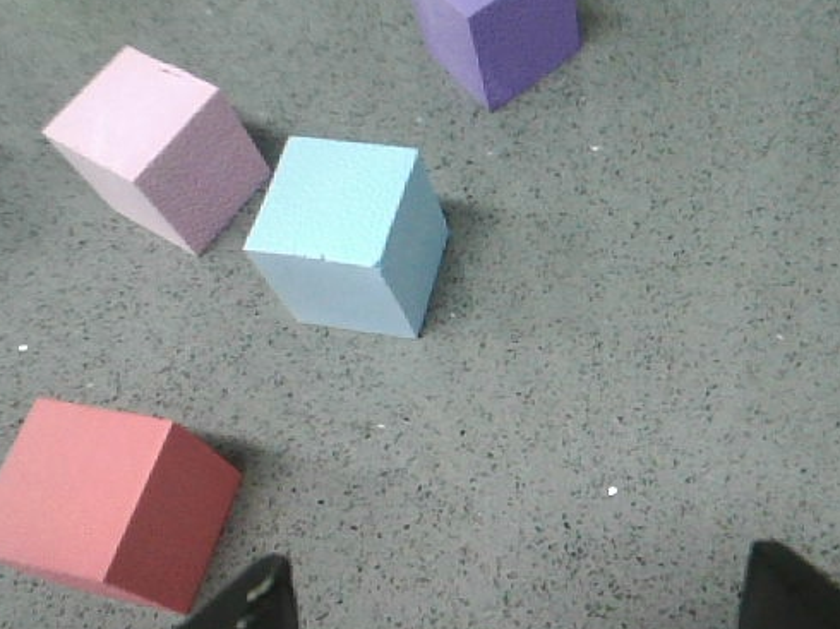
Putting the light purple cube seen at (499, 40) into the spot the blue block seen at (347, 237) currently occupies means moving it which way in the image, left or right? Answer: left
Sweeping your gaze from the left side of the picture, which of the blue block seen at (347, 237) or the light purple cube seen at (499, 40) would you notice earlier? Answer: the blue block
